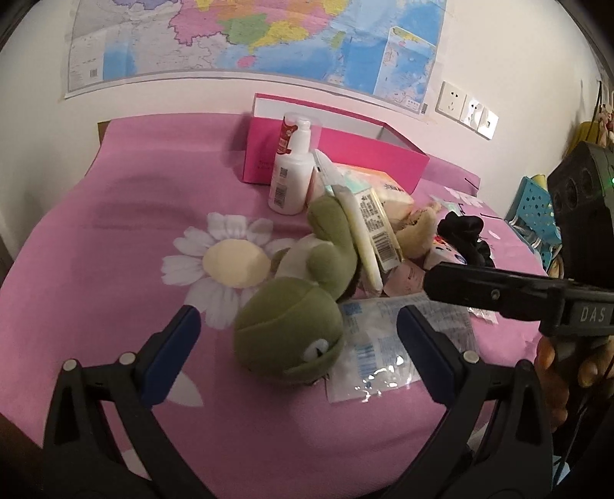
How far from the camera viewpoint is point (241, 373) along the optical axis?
13.3 centimetres

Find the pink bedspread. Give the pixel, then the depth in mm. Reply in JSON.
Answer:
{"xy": [114, 250], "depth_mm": 181}

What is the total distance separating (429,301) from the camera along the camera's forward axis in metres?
0.178

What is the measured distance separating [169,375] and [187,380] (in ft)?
0.224

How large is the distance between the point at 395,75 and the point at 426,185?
26.2 cm

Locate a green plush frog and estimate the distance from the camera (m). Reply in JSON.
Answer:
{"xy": [295, 318], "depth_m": 0.117}

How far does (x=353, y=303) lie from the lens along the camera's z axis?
0.179 m

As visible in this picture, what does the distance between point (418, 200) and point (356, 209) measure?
318mm

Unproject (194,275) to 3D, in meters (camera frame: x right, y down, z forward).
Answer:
(-0.087, 0.029, 0.184)

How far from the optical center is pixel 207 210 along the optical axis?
256 mm

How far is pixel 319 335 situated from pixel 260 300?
0.038 metres

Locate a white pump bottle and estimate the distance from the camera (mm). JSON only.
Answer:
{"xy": [291, 172], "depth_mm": 246}

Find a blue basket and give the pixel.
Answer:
(533,207)

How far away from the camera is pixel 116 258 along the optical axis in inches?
6.88

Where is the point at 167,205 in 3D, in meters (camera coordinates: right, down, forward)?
(-0.155, -0.042, 0.249)

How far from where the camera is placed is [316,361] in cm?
11.1

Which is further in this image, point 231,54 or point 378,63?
point 378,63

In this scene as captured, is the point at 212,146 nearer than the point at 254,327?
No

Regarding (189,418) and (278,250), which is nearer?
(189,418)

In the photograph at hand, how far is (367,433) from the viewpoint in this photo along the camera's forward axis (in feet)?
0.364

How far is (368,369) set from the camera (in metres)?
0.139

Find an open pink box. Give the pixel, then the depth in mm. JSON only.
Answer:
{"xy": [338, 153], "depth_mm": 300}
